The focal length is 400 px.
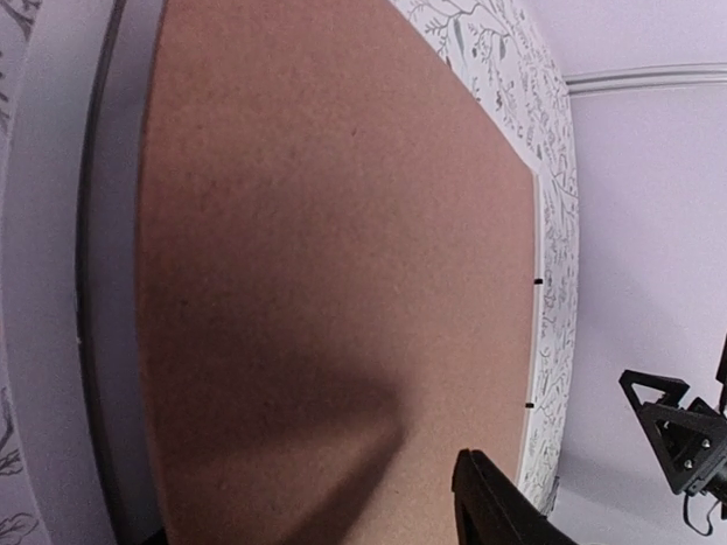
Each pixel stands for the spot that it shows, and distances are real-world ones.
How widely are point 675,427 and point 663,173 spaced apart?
1.582 feet

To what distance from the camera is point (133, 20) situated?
69 mm

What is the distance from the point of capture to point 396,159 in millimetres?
139

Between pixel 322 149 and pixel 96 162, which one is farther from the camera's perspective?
pixel 322 149

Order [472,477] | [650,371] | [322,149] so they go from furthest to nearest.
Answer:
1. [650,371]
2. [322,149]
3. [472,477]

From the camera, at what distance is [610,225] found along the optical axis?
1.911 feet

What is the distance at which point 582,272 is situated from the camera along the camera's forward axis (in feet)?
2.003

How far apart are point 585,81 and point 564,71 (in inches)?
1.71

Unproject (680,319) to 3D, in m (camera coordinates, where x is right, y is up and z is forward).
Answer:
(0.522, -0.078, 0.508)

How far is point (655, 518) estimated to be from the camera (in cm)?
49.8

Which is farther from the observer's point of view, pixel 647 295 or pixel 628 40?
pixel 647 295

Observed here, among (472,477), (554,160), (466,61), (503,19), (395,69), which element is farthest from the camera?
(554,160)

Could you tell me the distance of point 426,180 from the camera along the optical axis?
0.157m

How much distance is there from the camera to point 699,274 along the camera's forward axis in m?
0.489

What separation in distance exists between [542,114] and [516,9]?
11.9 cm

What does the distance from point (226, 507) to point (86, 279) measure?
0.054 m

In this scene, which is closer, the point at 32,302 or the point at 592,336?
the point at 32,302

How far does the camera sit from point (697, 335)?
1.608ft

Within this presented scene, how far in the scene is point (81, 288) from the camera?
2.64 inches

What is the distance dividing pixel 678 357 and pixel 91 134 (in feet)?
2.456

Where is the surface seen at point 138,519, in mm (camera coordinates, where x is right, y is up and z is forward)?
(-54, -59, 72)

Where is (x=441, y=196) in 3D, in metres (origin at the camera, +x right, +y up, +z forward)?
(0.034, 0.033, 0.168)

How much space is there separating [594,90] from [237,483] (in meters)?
0.767
